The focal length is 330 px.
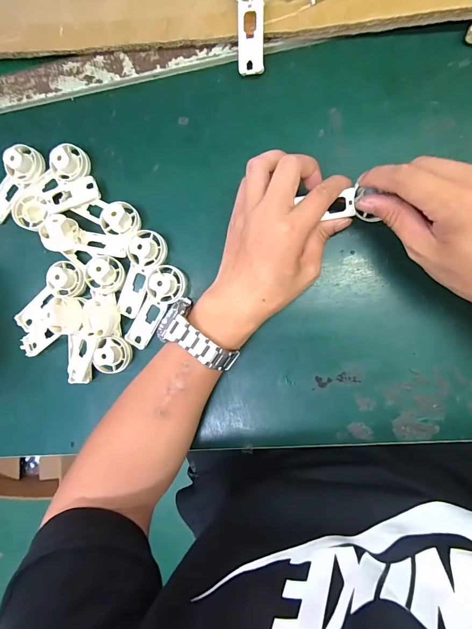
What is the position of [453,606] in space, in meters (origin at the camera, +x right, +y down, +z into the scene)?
(0.136, 0.182, 0.208)

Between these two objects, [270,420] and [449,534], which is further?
[270,420]

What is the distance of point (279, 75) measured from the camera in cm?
33.0

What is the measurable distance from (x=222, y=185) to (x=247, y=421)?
0.809 ft

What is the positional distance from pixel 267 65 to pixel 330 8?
0.07 meters

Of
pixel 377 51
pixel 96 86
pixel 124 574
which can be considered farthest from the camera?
pixel 96 86

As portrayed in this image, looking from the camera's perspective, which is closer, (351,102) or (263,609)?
(263,609)

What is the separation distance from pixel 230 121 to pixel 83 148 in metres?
0.17

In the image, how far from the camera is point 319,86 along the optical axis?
0.32 m

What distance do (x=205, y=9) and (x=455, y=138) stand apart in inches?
10.93

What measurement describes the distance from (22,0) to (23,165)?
0.645 feet

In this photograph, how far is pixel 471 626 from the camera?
0.634 ft

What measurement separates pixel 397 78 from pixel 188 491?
0.60m

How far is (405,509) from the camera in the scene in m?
0.30

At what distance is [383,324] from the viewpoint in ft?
1.07

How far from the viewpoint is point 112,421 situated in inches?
12.42

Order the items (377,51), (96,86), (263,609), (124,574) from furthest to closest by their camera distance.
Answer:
(96,86) > (377,51) > (124,574) > (263,609)

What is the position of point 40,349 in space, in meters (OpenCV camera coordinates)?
(-0.223, 0.040, 0.380)

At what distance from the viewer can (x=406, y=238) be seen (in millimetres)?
262

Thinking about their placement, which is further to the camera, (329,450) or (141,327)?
(329,450)

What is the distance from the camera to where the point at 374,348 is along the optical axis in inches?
12.89

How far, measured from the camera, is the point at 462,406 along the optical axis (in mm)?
314

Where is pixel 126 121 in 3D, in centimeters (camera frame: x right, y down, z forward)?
(-11.9, -21.0, 36.2)
